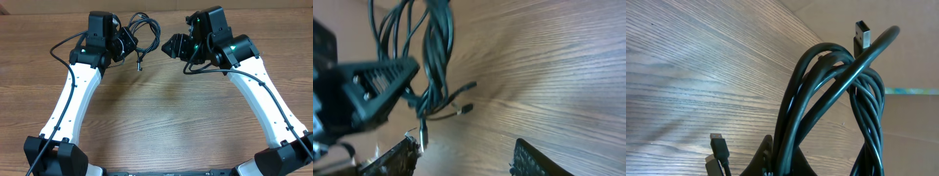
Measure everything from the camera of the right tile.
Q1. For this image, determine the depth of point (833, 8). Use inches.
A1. 16.0 inches

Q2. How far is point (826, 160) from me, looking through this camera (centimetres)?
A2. 55.6 centimetres

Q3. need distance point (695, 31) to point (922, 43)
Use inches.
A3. 23.0 inches

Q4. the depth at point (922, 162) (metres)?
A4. 0.691 metres

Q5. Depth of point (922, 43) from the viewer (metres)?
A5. 0.451 metres

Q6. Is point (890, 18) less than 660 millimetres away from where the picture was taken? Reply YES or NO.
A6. YES

